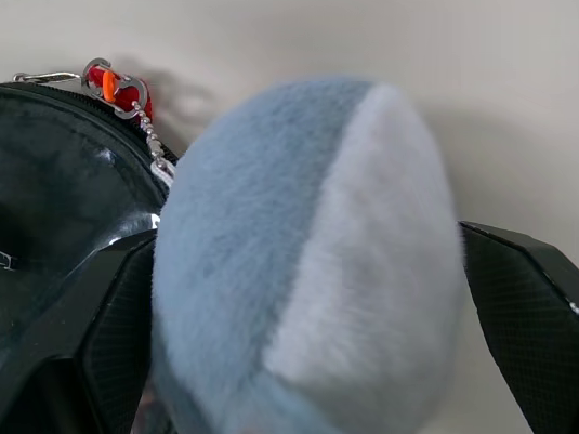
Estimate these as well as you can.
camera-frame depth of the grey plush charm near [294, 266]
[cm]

6.3 cm

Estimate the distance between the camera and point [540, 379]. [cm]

7.4 cm

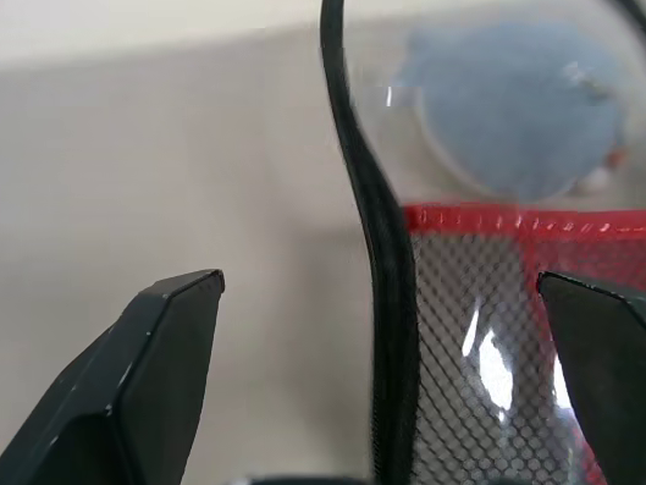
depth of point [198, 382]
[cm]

8.5 cm

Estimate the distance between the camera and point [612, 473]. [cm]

7.4 cm

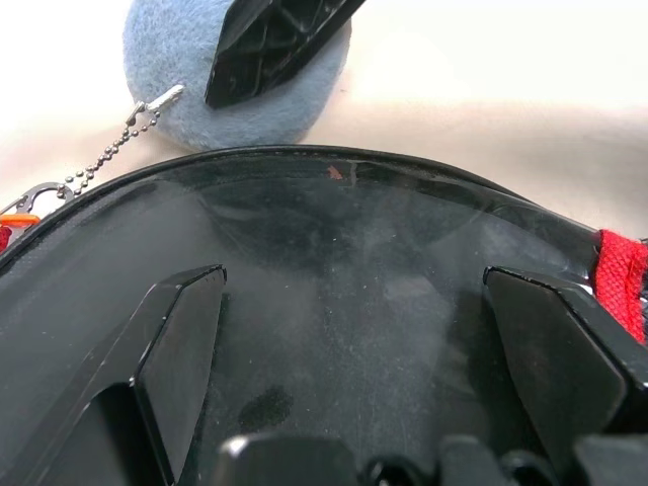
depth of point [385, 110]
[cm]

18.0 cm

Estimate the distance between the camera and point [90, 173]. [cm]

15.0 cm

